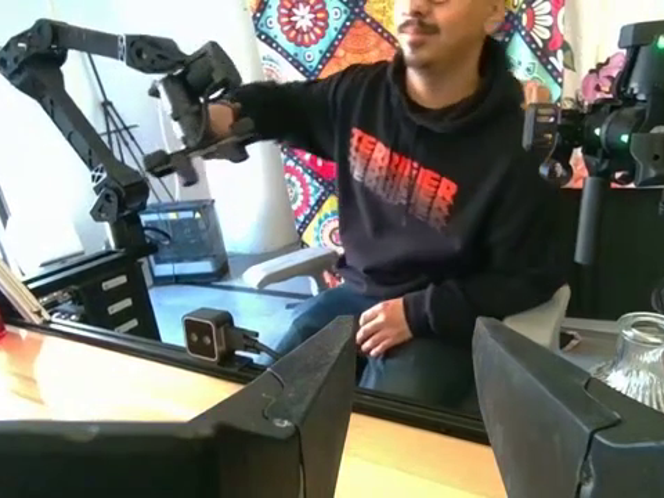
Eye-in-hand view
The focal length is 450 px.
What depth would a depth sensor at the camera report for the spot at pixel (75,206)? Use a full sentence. Looking through the camera, the spot at pixel (75,206) is about 118.2 inches away.
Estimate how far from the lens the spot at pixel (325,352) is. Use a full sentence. In camera coordinates, the spot at pixel (325,352) has a depth of 3.2 inches.
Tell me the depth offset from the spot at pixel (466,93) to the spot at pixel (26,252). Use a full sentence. Seen from the camera, the spot at pixel (26,252) lies further off than the spot at pixel (466,93) by about 93.2 inches.
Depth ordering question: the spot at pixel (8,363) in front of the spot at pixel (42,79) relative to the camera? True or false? true
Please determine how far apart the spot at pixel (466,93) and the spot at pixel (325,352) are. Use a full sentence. From the spot at pixel (466,93) to the spot at pixel (325,352) it is 22.7 inches.
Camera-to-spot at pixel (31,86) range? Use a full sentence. The camera's distance to the spot at pixel (31,86) comes out to 30.2 inches.
